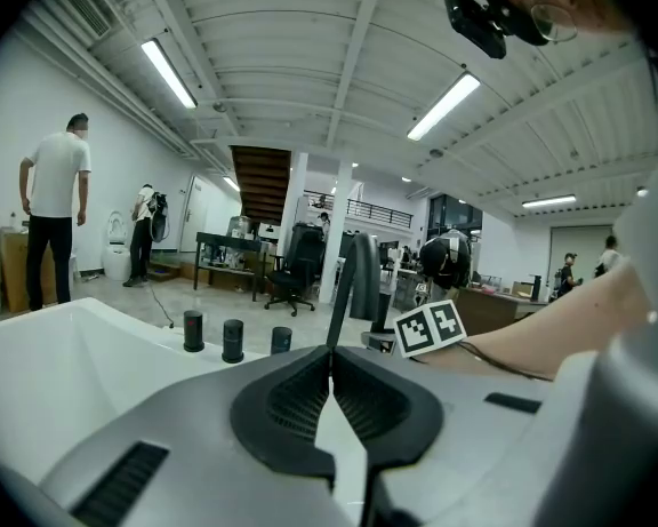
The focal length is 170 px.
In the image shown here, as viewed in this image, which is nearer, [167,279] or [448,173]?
[167,279]

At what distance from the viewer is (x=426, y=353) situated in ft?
0.788

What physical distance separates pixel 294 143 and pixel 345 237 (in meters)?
2.006

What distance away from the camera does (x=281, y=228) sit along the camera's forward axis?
3.087 metres

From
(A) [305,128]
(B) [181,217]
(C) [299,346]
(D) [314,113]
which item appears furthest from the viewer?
(B) [181,217]

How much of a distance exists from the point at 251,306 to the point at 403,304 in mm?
2643

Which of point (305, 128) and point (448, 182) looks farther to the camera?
point (448, 182)

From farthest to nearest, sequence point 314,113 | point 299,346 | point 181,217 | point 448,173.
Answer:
1. point 181,217
2. point 448,173
3. point 314,113
4. point 299,346

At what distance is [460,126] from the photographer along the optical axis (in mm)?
1708

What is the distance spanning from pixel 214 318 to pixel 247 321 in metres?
0.360

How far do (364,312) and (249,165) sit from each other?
4426 millimetres

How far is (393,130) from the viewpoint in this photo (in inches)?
82.50

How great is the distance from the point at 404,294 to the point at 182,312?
3417mm

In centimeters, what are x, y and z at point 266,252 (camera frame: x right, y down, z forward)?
(-105.2, -19.2, 281.6)

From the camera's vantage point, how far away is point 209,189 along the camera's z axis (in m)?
4.269

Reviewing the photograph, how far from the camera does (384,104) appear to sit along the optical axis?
5.826ft

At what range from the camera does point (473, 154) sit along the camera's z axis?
2182mm

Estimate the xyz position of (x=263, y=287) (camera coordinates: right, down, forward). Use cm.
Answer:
(-113.5, 41.7, 286.4)

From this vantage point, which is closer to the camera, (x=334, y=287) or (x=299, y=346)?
(x=299, y=346)

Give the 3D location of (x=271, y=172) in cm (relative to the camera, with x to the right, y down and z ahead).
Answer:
(-130.9, -208.0, 354.1)

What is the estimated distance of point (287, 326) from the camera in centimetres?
180.7

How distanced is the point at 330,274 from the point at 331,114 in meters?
2.598

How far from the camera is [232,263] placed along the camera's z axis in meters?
2.649
